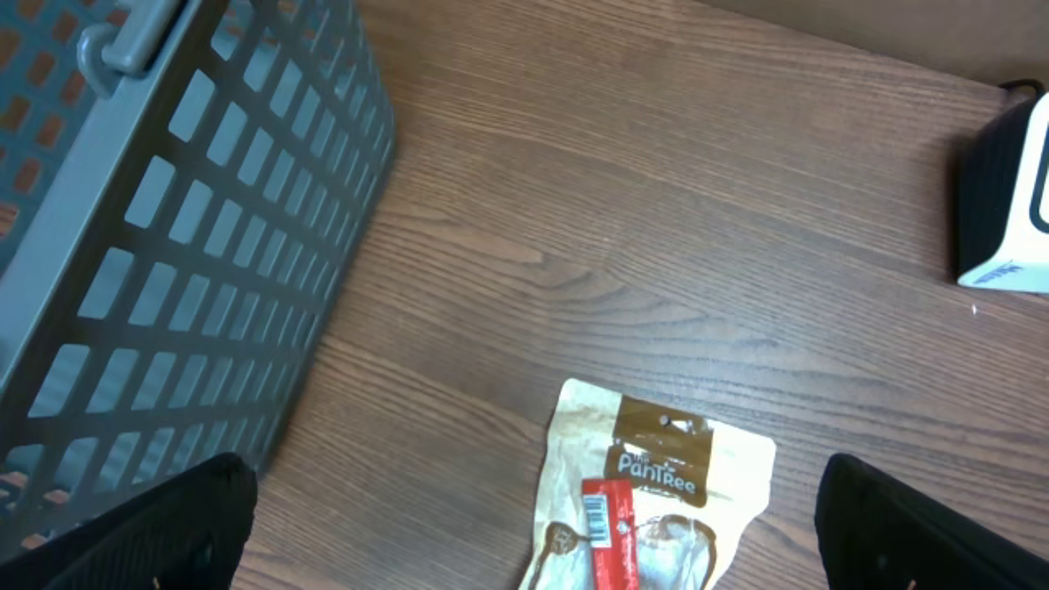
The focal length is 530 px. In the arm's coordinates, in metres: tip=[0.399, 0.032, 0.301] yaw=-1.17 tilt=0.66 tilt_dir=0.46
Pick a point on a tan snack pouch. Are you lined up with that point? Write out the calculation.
Tan snack pouch: pixel (694, 464)
Spot straight below the gripper: (546, 427)
Gap right in the picture ≈ 0.103 m
Gap up in the picture ≈ -0.024 m
Picture right, in the arm's axes = (cos(yaw), sin(yaw)) = (cos(-1.17), sin(-1.17)) = (0.390, -0.921)
Picture up, in the arm's axes = (-sin(yaw), cos(yaw)) = (0.921, 0.390)
Move = gap right × picture right + gap up × picture up = 0.103 × (0.390, -0.921) + (-0.024) × (0.921, 0.390) = (0.018, -0.104) m
New position = tip + move = (0.399, 0.032) + (0.018, -0.104) = (0.417, -0.072) m
Length of the move = √(0.018² + (-0.104)²) = 0.106 m
Lined up (within 0.02 m)? 0.106 ≥ 0.02, so no
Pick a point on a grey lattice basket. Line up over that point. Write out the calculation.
Grey lattice basket: pixel (176, 271)
Spot straight below the gripper: (546, 427)
Gap right in the picture ≈ -0.148 m
Gap up in the picture ≈ 0.067 m
Picture right, in the arm's axes = (cos(yaw), sin(yaw)) = (cos(-1.17), sin(-1.17)) = (0.390, -0.921)
Picture up, in the arm's axes = (-sin(yaw), cos(yaw)) = (0.921, 0.390)
Move = gap right × picture right + gap up × picture up = -0.148 × (0.390, -0.921) + 0.067 × (0.921, 0.390) = (0.004, 0.162) m
New position = tip + move = (0.399, 0.032) + (0.004, 0.162) = (0.403, 0.194) m
Length of the move = √(0.004² + 0.162²) = 0.162 m
Lined up to begin with (within 0.02 m)? 0.162 ≥ 0.02, so no
